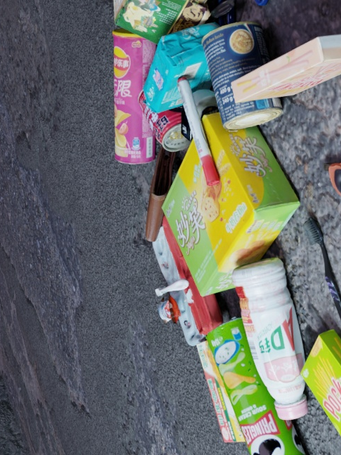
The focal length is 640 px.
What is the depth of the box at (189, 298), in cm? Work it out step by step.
Edges: (165, 218), (204, 336)
Actual size ≈ 20.0 cm
Size in the image = √((204 − 165)² + (336 − 218)²) = 124 px
Depth = focal length × actual size ÷ size in the image = 640 × 20.0 ÷ 124 = 103.2 cm
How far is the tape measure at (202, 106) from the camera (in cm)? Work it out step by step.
Edges: (212, 91), (180, 130)
Actual size ≈ 6.8 cm
Size in the image = √((212 − 180)² + (130 − 91)²) = 50 px
Depth = focal length × actual size ÷ size in the image = 640 × 6.8 ÷ 50 = 87.0 cm
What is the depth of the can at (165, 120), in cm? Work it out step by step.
Edges: (141, 91), (168, 151)
Actual size ≈ 9.7 cm
Size in the image = √((168 − 141)² + (151 − 91)²) = 66 px
Depth = focal length × actual size ÷ size in the image = 640 × 9.7 ÷ 66 = 94.1 cm
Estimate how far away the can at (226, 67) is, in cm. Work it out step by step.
Edges: (229, 24), (255, 126)
Actual size ≈ 12.6 cm
Size in the image = √((255 − 229)² + (126 − 24)²) = 105 px
Depth = focal length × actual size ÷ size in the image = 640 × 12.6 ÷ 105 = 76.8 cm
